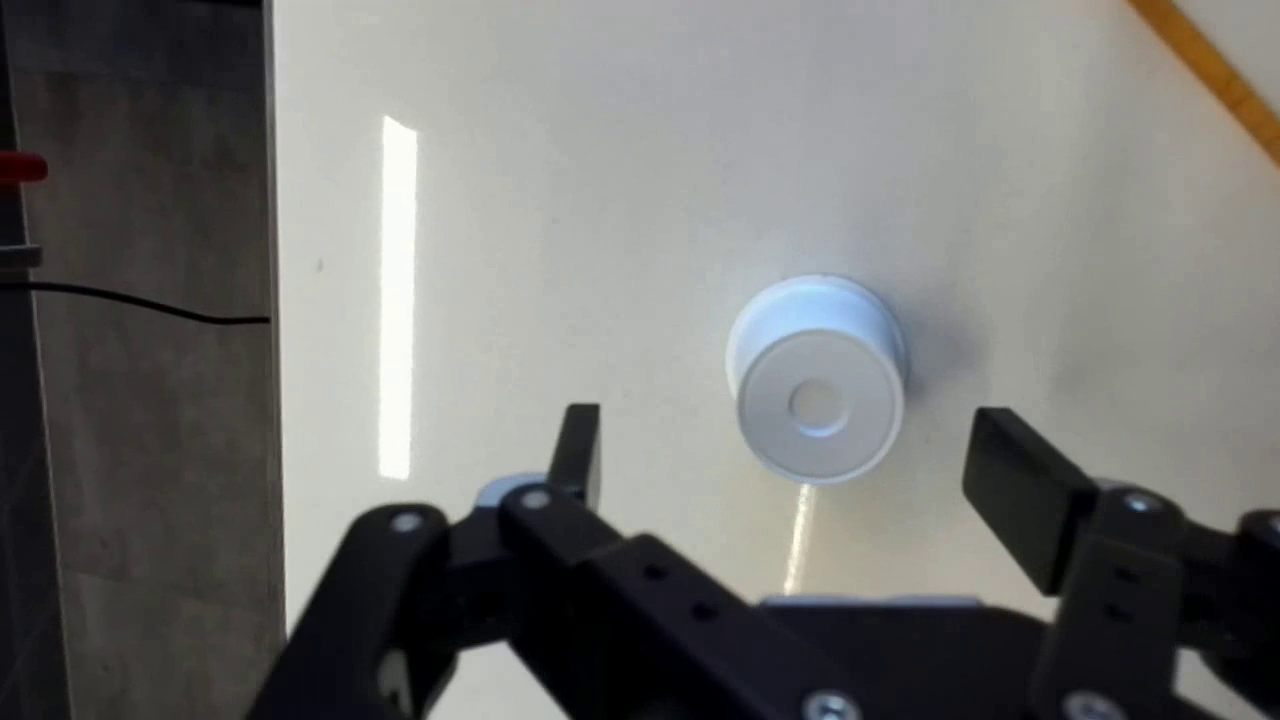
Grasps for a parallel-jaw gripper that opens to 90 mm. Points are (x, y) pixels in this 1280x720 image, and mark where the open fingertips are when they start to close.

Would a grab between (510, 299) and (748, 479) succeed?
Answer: No

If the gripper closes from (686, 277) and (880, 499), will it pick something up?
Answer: Yes

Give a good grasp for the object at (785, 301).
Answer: [[703, 377], [931, 344]]

